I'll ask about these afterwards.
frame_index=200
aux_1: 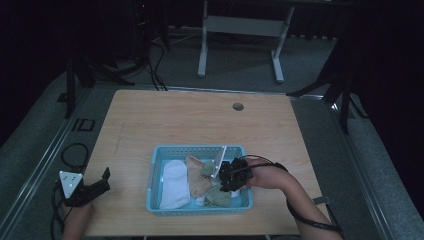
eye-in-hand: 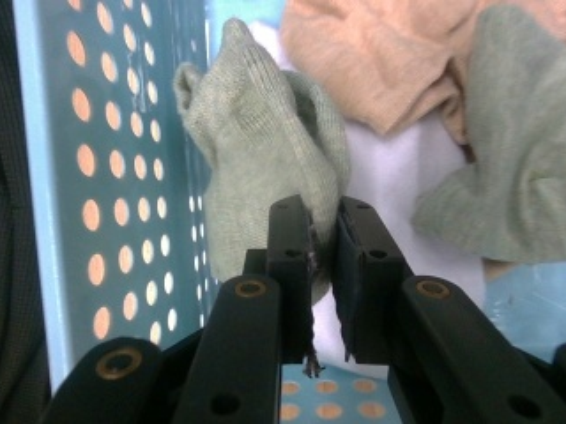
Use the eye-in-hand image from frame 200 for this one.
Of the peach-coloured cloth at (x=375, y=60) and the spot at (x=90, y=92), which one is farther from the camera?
The peach-coloured cloth at (x=375, y=60)
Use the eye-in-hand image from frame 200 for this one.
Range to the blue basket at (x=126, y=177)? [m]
0.125 meters
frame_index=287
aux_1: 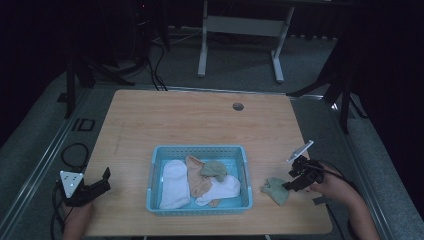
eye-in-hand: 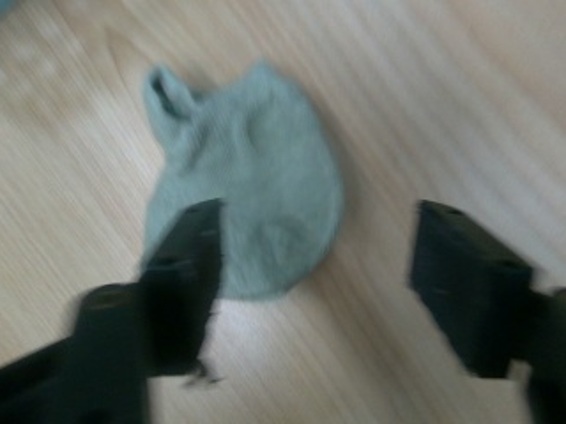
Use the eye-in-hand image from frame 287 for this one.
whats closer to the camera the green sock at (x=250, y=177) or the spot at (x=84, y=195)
The green sock at (x=250, y=177)
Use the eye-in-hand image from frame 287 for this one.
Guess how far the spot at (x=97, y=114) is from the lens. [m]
0.157 meters
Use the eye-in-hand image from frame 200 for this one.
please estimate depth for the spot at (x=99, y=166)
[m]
0.111 meters
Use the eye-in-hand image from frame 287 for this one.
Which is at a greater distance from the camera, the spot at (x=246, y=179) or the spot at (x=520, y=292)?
The spot at (x=246, y=179)
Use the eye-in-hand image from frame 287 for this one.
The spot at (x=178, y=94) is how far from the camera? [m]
0.130 meters
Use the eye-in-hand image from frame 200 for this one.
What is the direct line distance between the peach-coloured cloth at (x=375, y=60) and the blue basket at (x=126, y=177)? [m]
0.098 meters
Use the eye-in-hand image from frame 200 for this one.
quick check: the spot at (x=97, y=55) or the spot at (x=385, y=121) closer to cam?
The spot at (x=97, y=55)
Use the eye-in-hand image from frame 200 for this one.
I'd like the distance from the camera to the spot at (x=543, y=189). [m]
0.131 meters
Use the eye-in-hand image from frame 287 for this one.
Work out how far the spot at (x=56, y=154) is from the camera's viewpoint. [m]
0.158 meters
